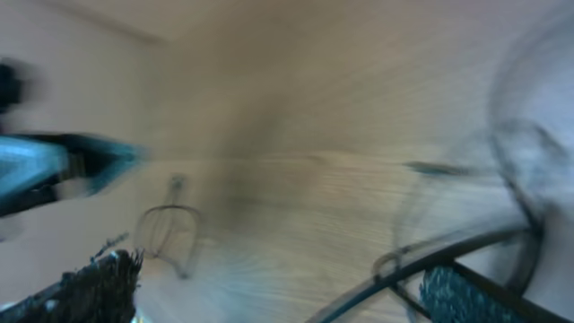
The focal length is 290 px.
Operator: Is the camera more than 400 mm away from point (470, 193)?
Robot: no
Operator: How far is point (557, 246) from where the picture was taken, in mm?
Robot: 224 mm
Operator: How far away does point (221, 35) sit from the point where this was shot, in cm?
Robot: 62.5 cm
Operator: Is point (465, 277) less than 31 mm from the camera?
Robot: no
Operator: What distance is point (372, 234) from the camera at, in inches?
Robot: 13.2 in
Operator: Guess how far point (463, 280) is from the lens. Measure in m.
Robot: 0.076 m
